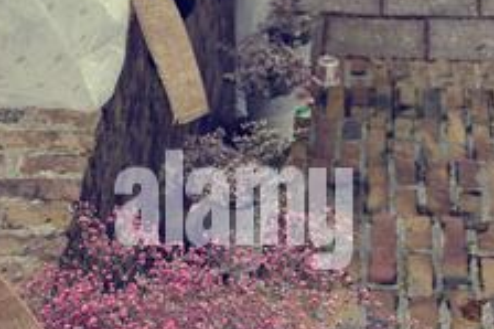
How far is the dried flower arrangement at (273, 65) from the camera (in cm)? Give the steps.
Opposite edges: (235, 67), (311, 67)
Actual span ~ 32.7 cm
Apparent span = 311 - 235 = 76 px
Focal length ~ 1300 px
Depth = focal length * actual span / apparent span = 1300 * 32.7 / 76 = 559.3 cm
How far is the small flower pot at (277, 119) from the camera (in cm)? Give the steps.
Opposite edges: (246, 108), (299, 108)
Actual span ~ 23.6 cm
Apparent span = 299 - 246 = 53 px
Depth = focal length * actual span / apparent span = 1300 * 23.6 / 53 = 578.9 cm
